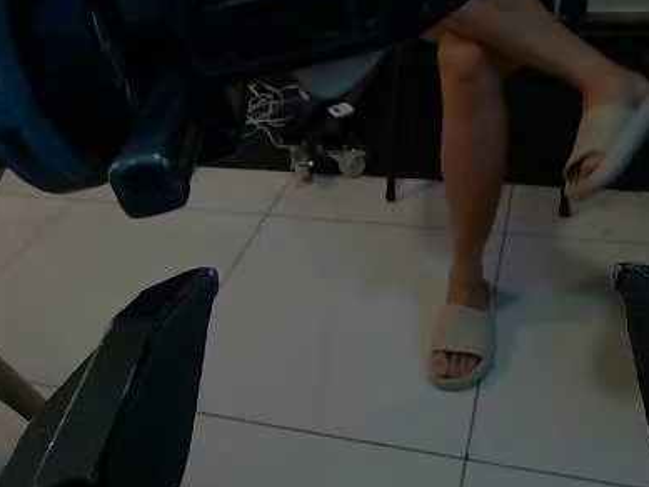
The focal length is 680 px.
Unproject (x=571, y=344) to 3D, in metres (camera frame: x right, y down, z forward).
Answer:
(0.378, 0.153, 1.035)

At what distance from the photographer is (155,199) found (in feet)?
0.490

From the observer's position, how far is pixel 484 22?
89.7cm

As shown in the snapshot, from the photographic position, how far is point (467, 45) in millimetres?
940

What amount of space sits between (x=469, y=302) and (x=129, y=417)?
1.033 m

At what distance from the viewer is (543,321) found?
1078 millimetres

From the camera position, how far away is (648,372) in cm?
9.8

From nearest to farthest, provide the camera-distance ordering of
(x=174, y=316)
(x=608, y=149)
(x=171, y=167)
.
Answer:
(x=174, y=316), (x=171, y=167), (x=608, y=149)

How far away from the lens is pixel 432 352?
1035 millimetres

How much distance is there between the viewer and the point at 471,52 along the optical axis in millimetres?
942

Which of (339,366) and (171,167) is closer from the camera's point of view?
(171,167)

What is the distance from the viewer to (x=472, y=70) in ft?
3.120

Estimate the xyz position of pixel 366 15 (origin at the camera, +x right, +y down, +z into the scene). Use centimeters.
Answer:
(1.0, -5.3, 15.5)

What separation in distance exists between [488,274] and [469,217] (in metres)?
0.168

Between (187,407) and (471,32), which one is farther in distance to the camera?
(471,32)

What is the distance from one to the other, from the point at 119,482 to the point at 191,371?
26 millimetres

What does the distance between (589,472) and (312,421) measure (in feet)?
1.266

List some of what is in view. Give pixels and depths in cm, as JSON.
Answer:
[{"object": "crossed leg", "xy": [499, 132], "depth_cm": 99.5}]
